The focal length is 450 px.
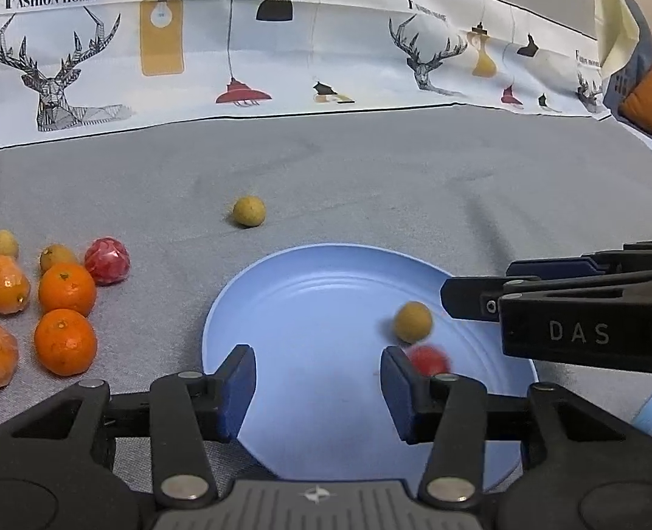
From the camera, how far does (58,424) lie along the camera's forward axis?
77 millimetres

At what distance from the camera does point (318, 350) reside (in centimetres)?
27.3

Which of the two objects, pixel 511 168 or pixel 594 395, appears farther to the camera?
pixel 511 168

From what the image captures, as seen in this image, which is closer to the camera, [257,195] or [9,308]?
[9,308]

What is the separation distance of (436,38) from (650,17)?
61.49 inches

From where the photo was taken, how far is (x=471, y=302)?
0.19 m

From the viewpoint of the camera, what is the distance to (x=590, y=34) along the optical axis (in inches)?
38.76

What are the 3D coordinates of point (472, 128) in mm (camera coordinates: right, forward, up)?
(234, 674, 216)

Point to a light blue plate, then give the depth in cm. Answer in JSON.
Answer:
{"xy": [310, 303], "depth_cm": 30.1}

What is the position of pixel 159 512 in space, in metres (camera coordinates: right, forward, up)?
(-0.025, 0.057, -0.037)

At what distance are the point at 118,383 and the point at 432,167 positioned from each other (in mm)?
424

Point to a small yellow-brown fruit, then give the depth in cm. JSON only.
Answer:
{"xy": [413, 322], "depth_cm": 27.9}

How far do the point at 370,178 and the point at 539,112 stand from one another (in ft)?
2.14

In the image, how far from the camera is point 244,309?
274 mm

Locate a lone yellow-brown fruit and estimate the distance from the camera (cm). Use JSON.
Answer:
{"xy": [249, 212], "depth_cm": 36.2}

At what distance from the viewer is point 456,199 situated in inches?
18.59

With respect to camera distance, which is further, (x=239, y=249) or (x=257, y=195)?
(x=257, y=195)

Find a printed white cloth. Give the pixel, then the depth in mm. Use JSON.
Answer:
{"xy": [237, 35], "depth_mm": 581}

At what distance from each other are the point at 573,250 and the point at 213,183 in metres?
0.38

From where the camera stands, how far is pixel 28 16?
1.355 feet

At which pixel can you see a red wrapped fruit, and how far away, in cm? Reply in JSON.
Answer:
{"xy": [107, 260], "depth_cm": 27.3}

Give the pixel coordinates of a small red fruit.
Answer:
(429,361)

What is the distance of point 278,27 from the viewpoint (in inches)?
23.65
